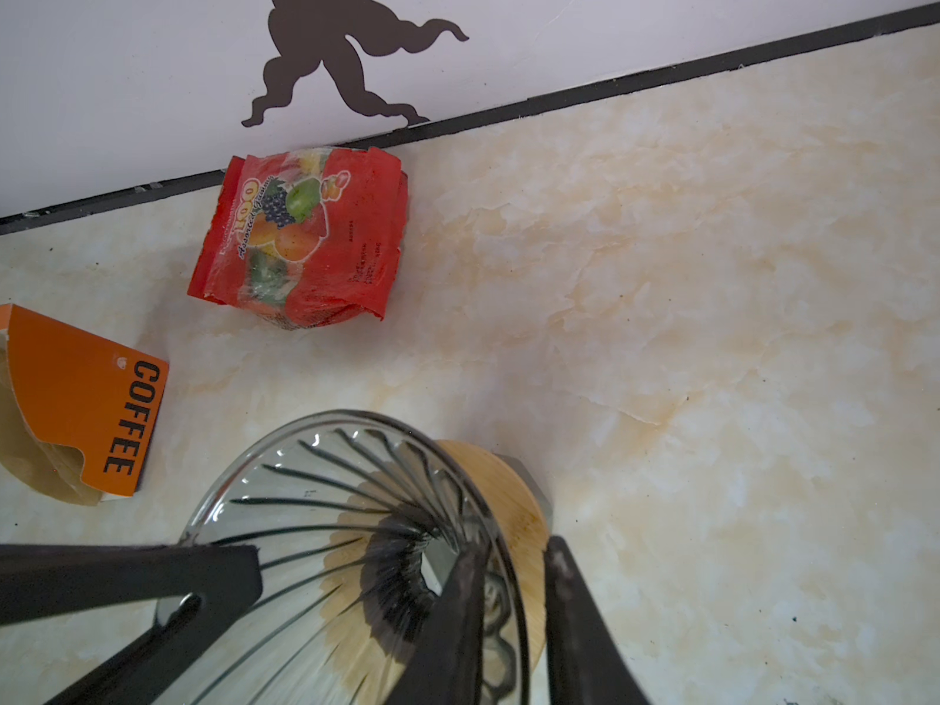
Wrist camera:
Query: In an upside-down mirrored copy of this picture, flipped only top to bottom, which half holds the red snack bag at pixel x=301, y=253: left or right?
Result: Left
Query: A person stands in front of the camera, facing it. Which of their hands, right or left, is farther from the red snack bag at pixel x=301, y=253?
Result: Left
